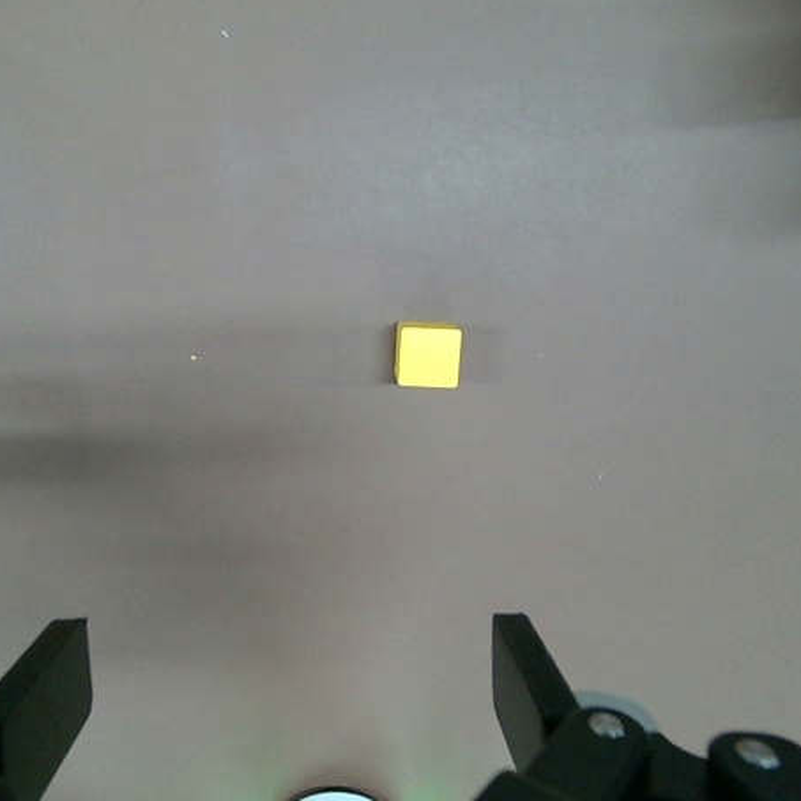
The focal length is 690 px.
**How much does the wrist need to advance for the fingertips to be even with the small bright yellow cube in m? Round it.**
It's 0.41 m.

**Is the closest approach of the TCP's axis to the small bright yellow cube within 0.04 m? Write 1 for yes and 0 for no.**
0

